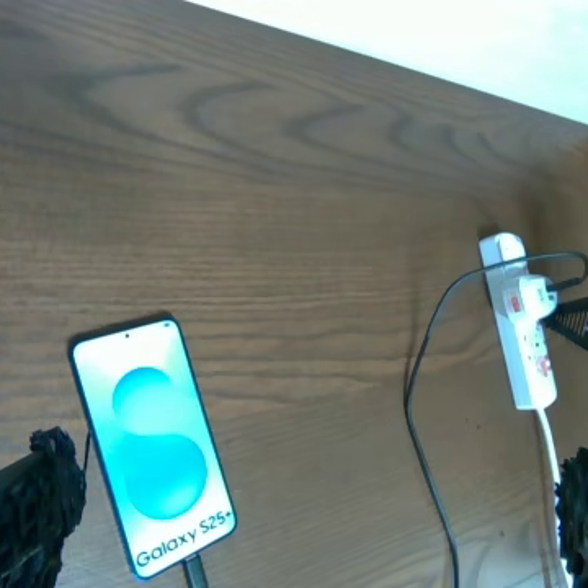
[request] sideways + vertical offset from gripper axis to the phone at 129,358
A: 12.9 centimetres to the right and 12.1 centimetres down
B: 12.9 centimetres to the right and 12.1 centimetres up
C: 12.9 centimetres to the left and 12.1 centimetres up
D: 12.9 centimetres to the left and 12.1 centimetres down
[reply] D
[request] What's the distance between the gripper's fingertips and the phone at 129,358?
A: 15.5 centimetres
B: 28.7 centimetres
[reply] B
